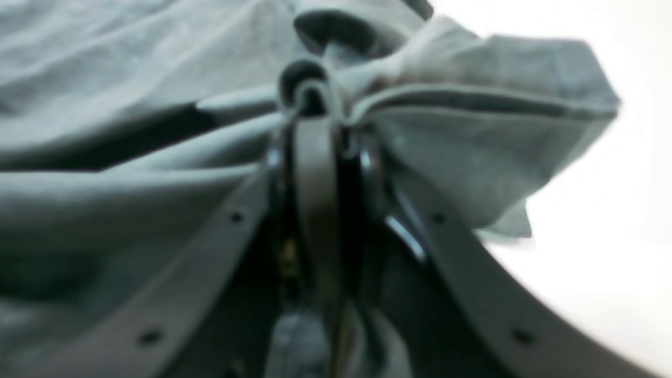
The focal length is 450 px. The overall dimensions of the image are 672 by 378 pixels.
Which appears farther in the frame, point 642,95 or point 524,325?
point 642,95

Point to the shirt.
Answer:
(61, 133)

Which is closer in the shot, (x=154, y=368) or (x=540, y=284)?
(x=154, y=368)

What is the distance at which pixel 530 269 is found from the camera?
0.252 meters

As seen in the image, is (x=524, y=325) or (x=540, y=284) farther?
(x=540, y=284)

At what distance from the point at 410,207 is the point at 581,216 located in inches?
8.83

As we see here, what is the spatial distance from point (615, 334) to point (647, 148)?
0.405 feet

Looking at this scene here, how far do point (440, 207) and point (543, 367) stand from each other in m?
0.038

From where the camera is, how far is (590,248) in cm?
25.9

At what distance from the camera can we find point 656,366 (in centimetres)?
23.9

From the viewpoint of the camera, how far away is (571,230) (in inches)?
10.32

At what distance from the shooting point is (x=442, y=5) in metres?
0.312

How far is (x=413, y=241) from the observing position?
0.265 ft

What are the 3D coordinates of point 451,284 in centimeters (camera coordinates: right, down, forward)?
(1.7, 1.4, 6.5)

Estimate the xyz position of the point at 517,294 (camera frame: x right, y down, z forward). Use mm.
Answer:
(26, 15, 63)

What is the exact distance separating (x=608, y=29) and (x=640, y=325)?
20.6 centimetres

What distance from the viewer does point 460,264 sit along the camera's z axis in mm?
70

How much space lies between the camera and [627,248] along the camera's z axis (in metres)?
0.261
